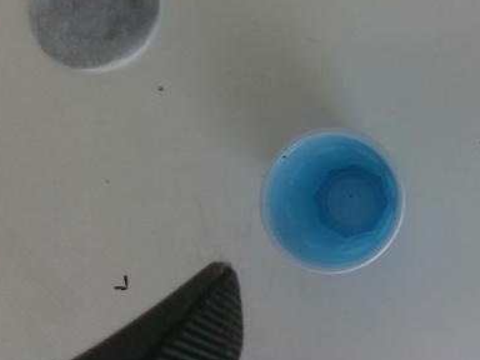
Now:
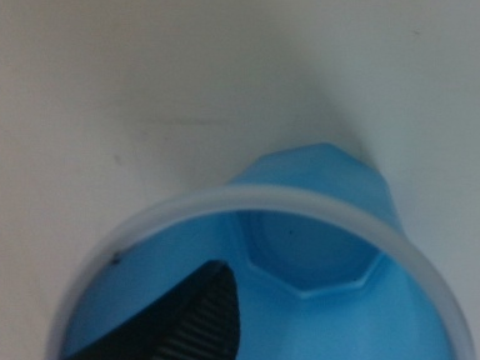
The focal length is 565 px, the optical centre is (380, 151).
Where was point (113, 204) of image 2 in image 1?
[257, 197]
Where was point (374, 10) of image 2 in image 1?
[374, 103]
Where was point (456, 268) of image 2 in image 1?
[420, 222]
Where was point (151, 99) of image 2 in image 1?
[278, 147]
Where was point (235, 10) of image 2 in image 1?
[315, 107]
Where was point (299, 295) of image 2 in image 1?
[343, 239]
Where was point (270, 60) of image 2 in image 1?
[330, 127]
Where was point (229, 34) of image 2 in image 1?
[313, 117]
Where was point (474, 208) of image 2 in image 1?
[426, 190]
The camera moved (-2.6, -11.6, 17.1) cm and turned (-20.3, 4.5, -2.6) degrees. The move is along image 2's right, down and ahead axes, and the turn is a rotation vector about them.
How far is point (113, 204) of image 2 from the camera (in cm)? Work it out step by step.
Same point in image 1: (257, 197)
Lens distortion: small
With the camera's turn undone = (257, 197) rotated by (20.3, -4.5, 2.6) degrees = (206, -16)
Parallax in y = -16 - 204 = -220 px
Pixels from centre = -16 - 151 = -167 px
Depth = (focal length * move down - pixels from centre * move ahead) / parallax = (565 * (-11.6) - (-167) * 17.1) / (-220) = (-6554 - (-2855.7)) / (-220) = -3698.3 / (-220) = 16.8 cm
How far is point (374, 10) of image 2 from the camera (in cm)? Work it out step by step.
Same point in image 1: (374, 103)
Lens distortion: small
With the camera's turn undone = (374, 103) rotated by (20.3, -4.5, 2.6) degrees = (333, -116)
Parallax in y = -116 - 10 = -126 px
Pixels from centre = -116 - 151 = -267 px
Depth = (focal length * move down - pixels from centre * move ahead) / parallax = (565 * (-11.6) - (-267) * 17.1) / (-126) = (-6554 - (-4565.7)) / (-126) = -1988.3 / (-126) = 15.8 cm
